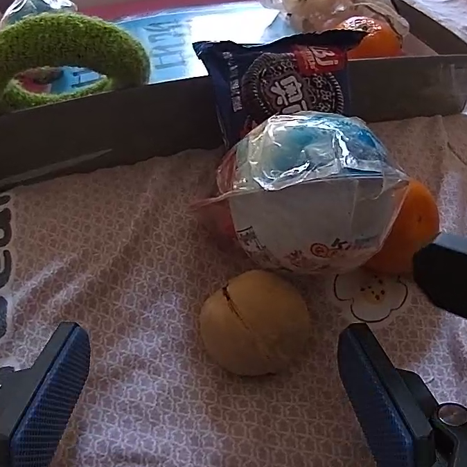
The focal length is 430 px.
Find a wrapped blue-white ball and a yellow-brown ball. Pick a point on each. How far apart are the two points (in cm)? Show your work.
Wrapped blue-white ball: pixel (310, 192), depth ~ 10.2 cm
Yellow-brown ball: pixel (254, 331), depth ~ 11.6 cm
Gap across the image ~ 4.0 cm
Depth gap = 11.6 - 10.2 = 1.4 cm
Distance = sqrt(gap across the image**2 + depth gap**2) = sqrt(4.0**2 + 1.4**2) = 4.2 cm
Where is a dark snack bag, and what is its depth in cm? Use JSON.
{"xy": [280, 87], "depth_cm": 15.3}
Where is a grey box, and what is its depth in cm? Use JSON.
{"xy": [432, 82], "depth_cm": 20.1}
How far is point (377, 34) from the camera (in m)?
0.21
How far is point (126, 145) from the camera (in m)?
0.18
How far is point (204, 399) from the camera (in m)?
0.12
